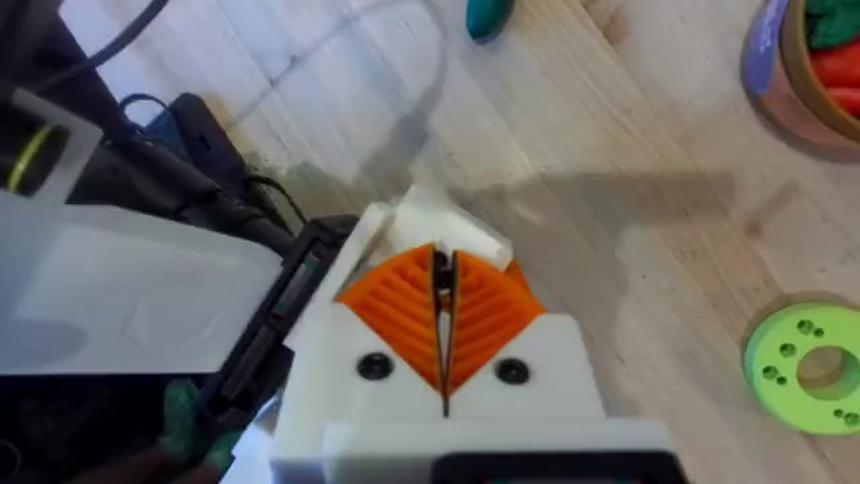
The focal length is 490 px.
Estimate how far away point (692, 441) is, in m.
0.366
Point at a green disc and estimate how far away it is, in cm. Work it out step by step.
Position in the image: (808, 327)
Edge pixels: (802, 304), (802, 429)
Apparent size = 429 − 304 = 125 px
Real size ≈ 8.5 cm
Depth = focal length × real size / apparent size = 490 × 8.5 / 125 = 33.3 cm
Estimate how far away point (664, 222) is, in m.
0.355
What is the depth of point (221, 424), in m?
0.217
